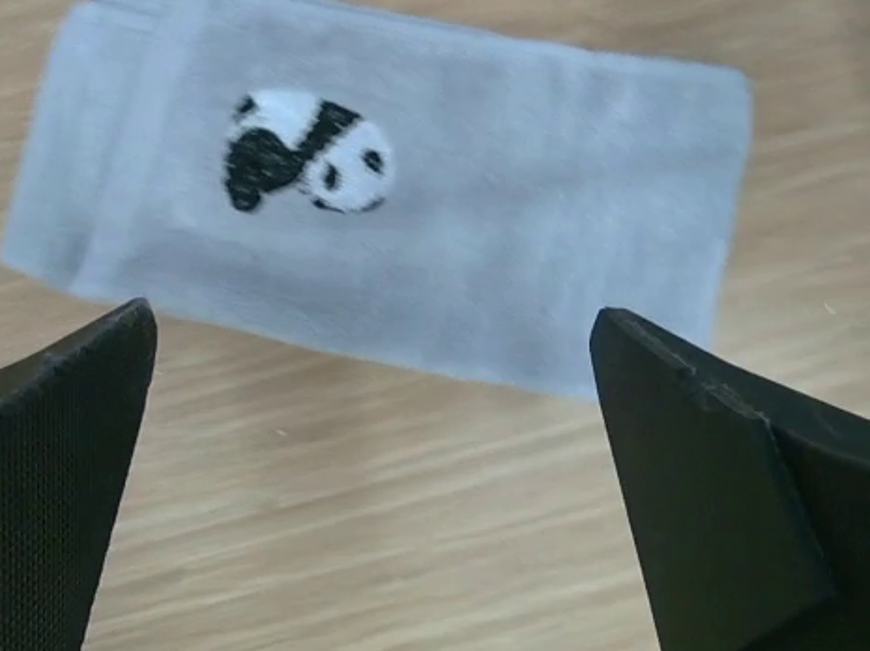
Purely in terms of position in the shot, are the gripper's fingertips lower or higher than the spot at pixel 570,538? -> higher
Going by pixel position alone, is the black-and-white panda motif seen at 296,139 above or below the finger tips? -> above
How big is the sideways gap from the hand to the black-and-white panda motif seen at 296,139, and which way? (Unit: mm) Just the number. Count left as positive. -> 35
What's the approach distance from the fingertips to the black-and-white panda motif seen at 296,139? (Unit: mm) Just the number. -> 135
